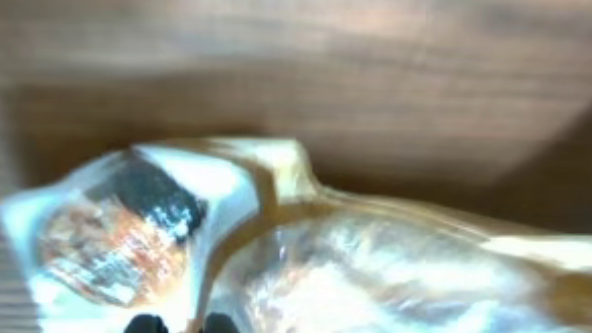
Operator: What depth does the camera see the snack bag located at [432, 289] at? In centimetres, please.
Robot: Roughly 15.1 centimetres.
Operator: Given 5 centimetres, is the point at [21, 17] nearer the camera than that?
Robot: No.
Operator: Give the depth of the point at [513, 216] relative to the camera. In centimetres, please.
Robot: Roughly 17.1 centimetres.
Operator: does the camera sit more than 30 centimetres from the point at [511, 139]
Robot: No.
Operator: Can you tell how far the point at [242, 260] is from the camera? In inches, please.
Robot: Roughly 5.6 inches.
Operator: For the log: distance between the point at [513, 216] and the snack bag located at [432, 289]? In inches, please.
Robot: Roughly 1.3 inches.
